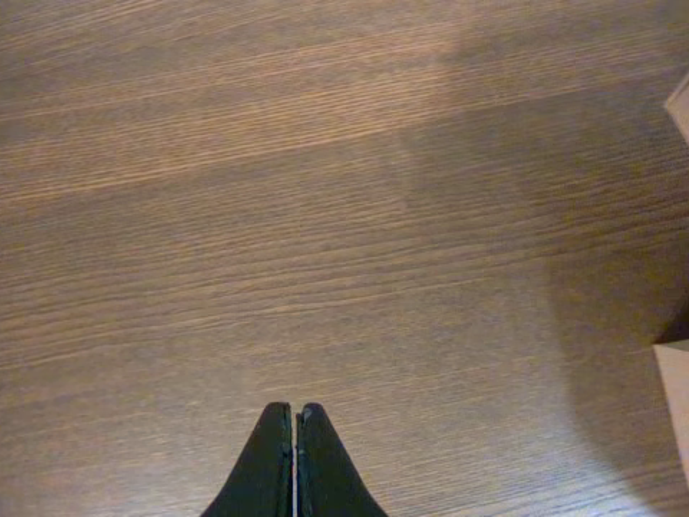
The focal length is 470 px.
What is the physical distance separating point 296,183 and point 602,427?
241mm

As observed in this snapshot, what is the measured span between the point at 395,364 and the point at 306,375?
5.6 centimetres

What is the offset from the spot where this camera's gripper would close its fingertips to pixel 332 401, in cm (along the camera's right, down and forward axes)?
(0.2, 5.6, 19.8)

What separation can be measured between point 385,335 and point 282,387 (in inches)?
2.87

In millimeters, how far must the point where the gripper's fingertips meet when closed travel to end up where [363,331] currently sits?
202

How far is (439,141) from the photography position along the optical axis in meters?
0.30

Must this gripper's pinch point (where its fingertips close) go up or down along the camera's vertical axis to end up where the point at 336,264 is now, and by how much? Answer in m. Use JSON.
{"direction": "up", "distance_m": 0.030}

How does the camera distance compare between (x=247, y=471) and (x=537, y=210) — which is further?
(x=537, y=210)

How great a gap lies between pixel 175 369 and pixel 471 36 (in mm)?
287

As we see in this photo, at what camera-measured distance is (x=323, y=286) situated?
0.30 m

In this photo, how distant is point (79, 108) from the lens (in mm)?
298

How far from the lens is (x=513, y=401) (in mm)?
296

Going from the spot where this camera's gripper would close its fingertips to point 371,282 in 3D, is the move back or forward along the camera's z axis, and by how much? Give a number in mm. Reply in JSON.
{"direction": "forward", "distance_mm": 203}

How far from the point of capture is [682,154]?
1.008ft

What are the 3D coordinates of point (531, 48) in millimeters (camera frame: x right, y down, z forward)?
(119, -134, 308)

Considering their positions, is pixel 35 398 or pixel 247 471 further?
pixel 35 398

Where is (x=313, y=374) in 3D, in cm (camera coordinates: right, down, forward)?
(-2.0, 7.3, 29.3)

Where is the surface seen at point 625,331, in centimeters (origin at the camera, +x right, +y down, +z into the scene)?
(17.1, 4.5, 30.0)

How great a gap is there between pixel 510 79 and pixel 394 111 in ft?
0.25

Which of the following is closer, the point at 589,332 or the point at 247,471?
the point at 247,471

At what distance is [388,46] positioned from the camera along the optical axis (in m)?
0.31

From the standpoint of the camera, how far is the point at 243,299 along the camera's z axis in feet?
0.97

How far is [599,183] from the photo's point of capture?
1.000 feet

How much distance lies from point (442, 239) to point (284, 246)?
0.10m

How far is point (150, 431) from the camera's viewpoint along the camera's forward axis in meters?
0.29
